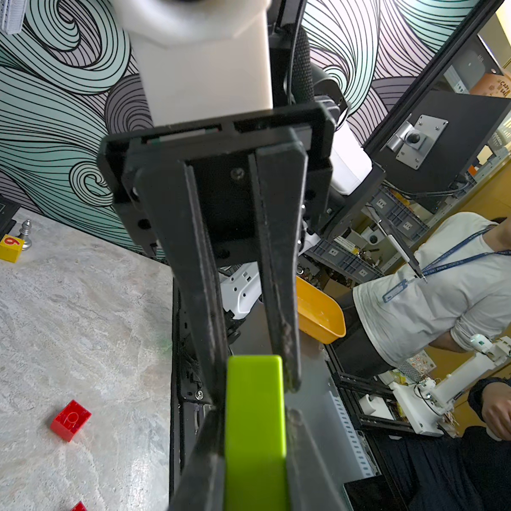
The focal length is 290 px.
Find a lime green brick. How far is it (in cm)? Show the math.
Location: (255, 401)
Opposite edges: (225, 433), (284, 433)
Apparent size = 284 - 225 = 59 px
Physical size: about 1.5 cm
Depth = focal length * physical size / apparent size = 290 * 1.5 / 59 = 7.4 cm
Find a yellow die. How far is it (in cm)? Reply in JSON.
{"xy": [11, 243], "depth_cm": 48.2}
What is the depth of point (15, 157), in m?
0.591
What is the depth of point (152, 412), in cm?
45.7
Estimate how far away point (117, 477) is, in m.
0.373
